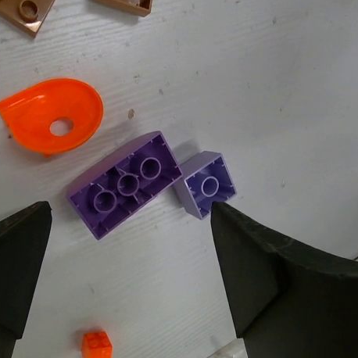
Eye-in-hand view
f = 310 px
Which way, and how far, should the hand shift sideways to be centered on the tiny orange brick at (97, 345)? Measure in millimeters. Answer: I'd say 22 millimeters left.
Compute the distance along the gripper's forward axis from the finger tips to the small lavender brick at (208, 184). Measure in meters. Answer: Roughly 0.037 meters.
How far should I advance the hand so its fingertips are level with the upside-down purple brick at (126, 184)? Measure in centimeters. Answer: The upside-down purple brick at (126, 184): 2.5 centimeters.
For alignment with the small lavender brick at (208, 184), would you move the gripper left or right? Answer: That's right.
